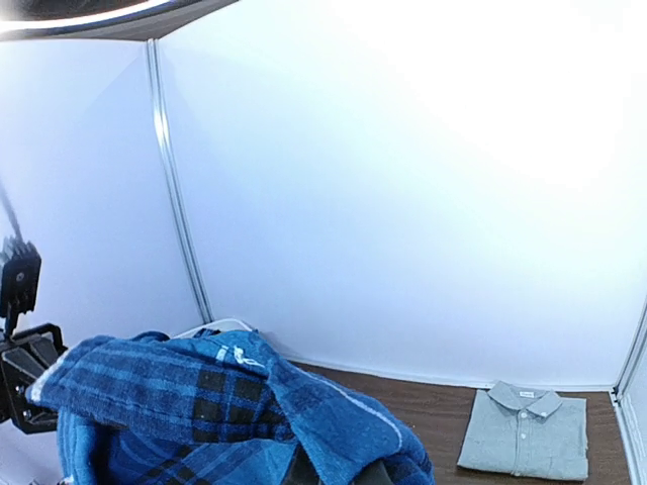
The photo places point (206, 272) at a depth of 987 mm.
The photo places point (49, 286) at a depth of 568 mm.
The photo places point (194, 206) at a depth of 915 mm.
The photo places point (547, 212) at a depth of 560 mm.
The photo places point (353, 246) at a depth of 757 mm.
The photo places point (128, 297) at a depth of 779 mm.
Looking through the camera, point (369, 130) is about 654 mm away.
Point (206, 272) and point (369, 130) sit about 640 mm from each other.
